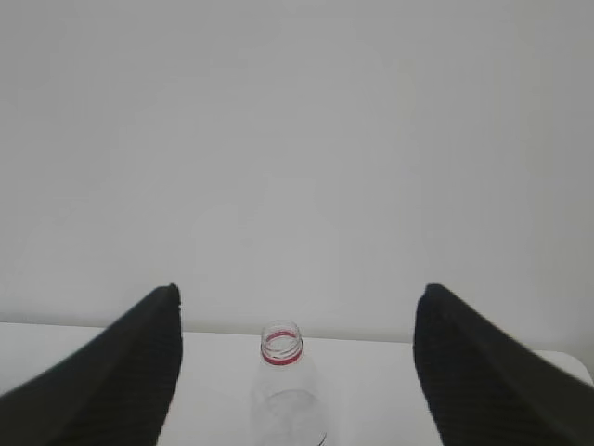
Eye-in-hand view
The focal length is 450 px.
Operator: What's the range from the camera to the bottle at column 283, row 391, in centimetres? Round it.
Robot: It's 34cm away.
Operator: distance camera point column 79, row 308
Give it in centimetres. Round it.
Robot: About 67cm from the camera.
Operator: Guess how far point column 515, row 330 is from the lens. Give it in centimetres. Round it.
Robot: The camera is 59cm from point column 515, row 330.
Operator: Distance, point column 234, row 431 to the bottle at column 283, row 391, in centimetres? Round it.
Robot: Approximately 20cm.
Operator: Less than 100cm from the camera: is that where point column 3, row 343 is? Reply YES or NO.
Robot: YES
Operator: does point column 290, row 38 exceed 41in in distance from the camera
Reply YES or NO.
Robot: NO
